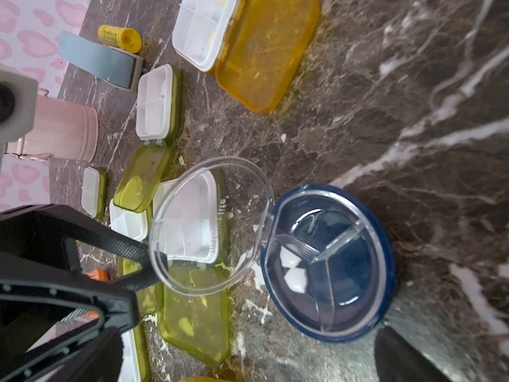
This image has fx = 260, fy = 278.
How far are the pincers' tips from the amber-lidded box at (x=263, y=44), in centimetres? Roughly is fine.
Roughly 17 cm.
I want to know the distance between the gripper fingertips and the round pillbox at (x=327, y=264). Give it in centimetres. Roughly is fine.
It's 6 cm.
